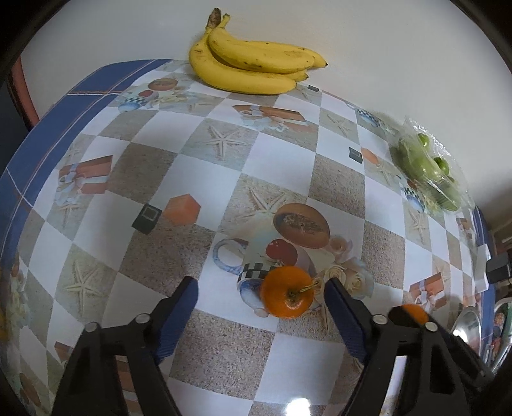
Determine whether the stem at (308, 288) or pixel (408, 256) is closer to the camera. the stem at (308, 288)
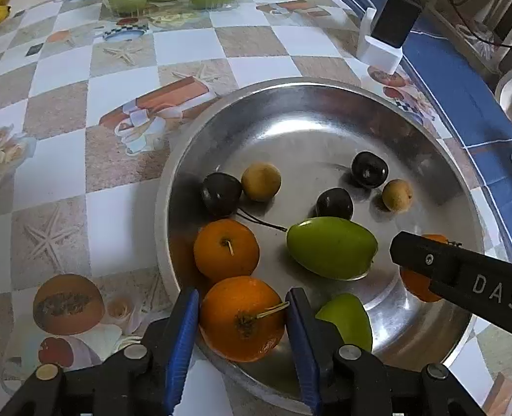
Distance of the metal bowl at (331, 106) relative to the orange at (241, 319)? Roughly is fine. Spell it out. nineteen centimetres
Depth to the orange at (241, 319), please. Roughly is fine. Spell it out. eleven centimetres
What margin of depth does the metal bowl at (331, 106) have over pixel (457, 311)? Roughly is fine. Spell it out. six centimetres
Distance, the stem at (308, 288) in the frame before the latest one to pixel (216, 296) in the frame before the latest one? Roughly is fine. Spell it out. seven centimetres
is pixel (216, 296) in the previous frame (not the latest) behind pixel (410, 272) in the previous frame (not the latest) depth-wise no
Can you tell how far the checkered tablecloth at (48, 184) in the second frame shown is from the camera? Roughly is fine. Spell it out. nineteen centimetres
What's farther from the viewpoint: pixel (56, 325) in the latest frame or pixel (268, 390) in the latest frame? pixel (56, 325) in the latest frame
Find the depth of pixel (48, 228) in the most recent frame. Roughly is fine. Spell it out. seventeen centimetres
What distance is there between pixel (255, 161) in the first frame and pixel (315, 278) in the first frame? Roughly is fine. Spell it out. twelve centimetres
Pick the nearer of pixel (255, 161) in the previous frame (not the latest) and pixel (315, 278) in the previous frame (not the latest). pixel (315, 278) in the previous frame (not the latest)
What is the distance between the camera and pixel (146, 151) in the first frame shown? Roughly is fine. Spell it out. seventeen centimetres
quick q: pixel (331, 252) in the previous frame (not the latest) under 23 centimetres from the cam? yes
